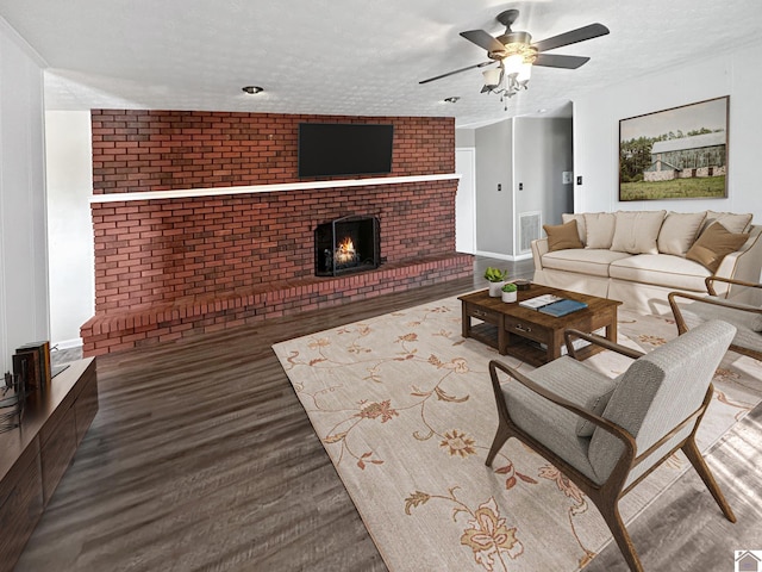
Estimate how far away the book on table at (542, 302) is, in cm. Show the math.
Edge pixels: (518, 304), (561, 298)
Real size ≈ 35.3 cm
Size in pixels = √((561 − 518)² + (304 − 298)²) = 43 px
Focal length ≈ 400 px
Distance from the camera = focal length × real size ÷ size in pixels = 400 × 35.3 ÷ 43 = 328.4 cm
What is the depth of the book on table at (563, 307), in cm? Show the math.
Edge pixels: (538, 310), (587, 306)
Real size ≈ 37.7 cm
Size in pixels = √((587 − 538)² + (310 − 306)²) = 49 px
Distance from the camera = focal length × real size ÷ size in pixels = 400 × 37.7 ÷ 49 = 307.8 cm
